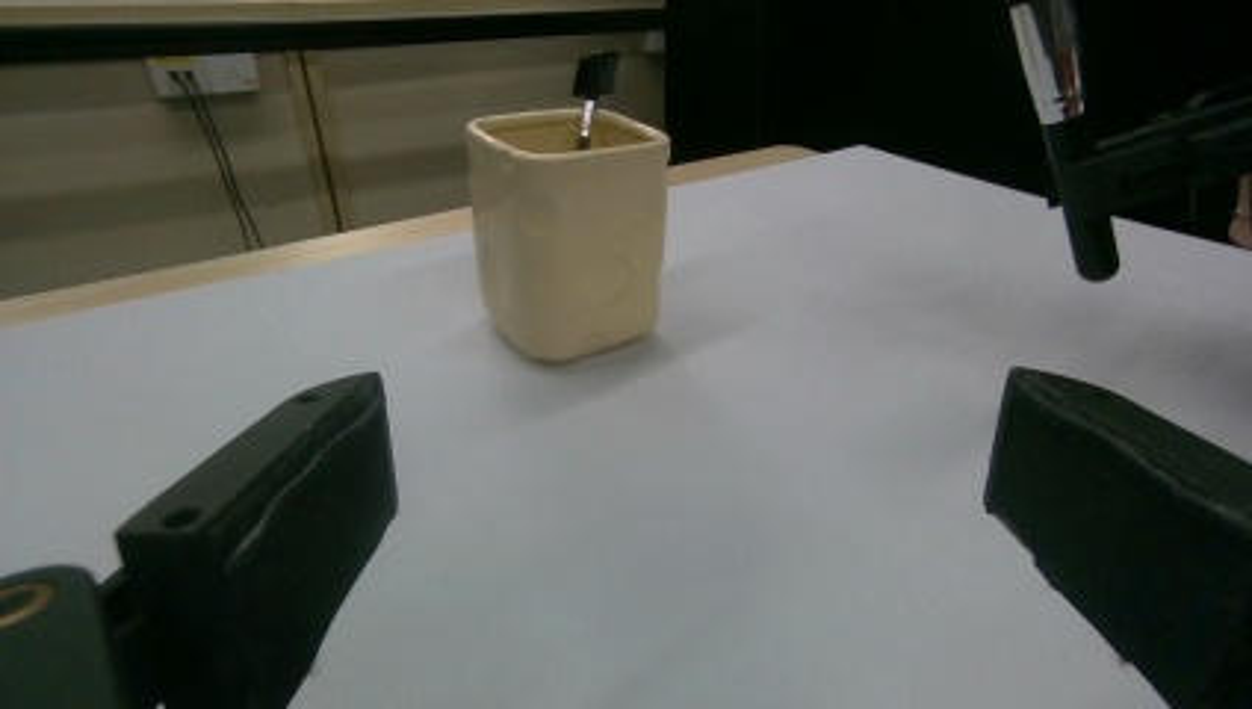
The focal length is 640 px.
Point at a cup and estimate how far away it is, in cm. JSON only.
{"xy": [568, 202], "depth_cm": 27.8}
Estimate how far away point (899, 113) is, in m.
1.209
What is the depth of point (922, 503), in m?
0.258
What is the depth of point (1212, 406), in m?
0.322
